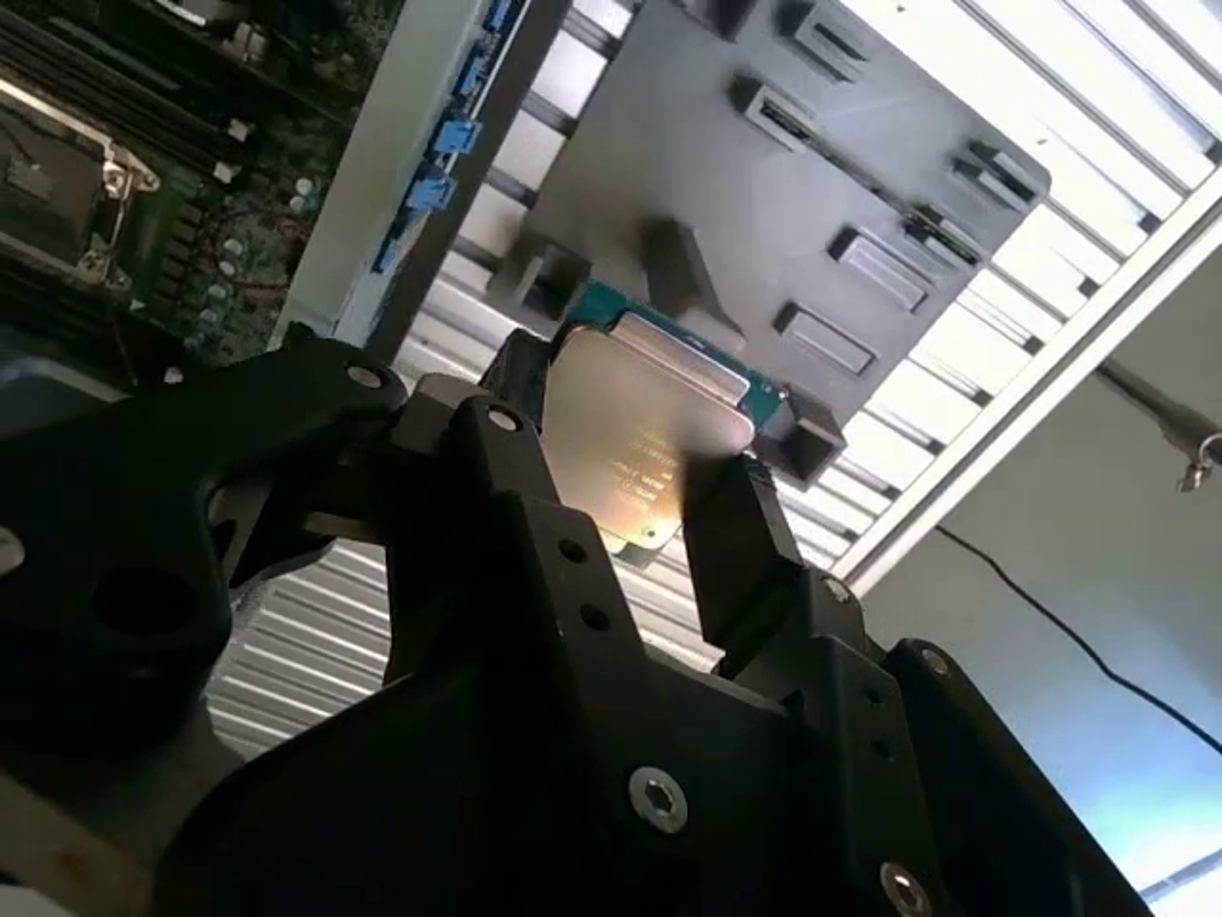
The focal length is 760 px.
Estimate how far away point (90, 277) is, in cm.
37.4
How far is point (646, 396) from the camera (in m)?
0.141
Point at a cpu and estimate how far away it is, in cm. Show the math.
Location: (640, 430)
Edges: (552, 358), (682, 468)
Size in pixels = √((682 - 552)² + (468 - 358)²) = 170 px
Actual size ≈ 3.4 cm
Depth = focal length · actual size / size in pixels = 760 · 3.4 / 170 = 15.2 cm
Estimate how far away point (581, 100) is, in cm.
35.8
